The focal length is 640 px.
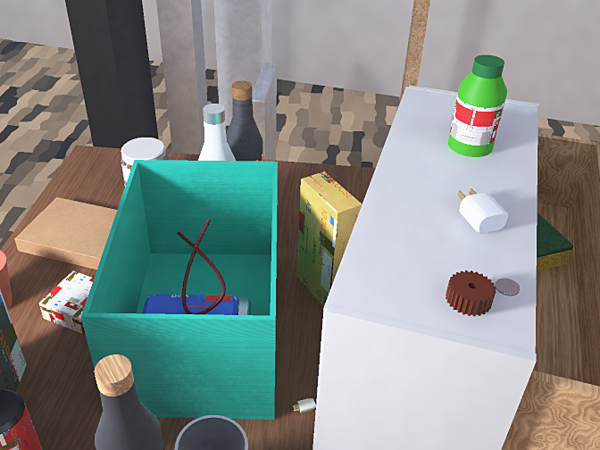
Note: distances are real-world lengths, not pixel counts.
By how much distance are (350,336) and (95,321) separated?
0.281 m

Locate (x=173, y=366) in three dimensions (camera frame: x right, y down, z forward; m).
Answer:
(-0.139, 0.155, 0.697)

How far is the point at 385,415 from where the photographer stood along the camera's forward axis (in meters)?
0.579

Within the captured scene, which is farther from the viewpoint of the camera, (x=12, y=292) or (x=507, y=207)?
(x=12, y=292)

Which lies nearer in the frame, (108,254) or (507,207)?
(507,207)

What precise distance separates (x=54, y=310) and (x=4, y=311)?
0.109 meters

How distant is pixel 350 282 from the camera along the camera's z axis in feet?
1.805

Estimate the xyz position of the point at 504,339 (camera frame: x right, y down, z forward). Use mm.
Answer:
(157, 89, 506)

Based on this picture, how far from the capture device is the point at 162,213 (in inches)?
36.80

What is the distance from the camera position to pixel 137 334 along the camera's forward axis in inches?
26.16

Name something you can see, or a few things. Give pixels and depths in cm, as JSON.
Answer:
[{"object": "box", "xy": [323, 231], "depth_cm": 83.8}, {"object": "bottle", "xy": [479, 108], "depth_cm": 68.0}, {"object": "gear", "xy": [470, 293], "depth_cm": 52.1}, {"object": "plug", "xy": [482, 212], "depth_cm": 59.8}]

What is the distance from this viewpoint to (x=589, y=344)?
2.117 ft

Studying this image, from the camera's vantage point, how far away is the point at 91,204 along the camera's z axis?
103.7cm

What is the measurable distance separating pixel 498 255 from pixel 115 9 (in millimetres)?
1603

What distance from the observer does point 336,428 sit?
2.006 feet

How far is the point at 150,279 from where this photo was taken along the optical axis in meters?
0.936

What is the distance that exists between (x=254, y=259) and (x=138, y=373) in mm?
317
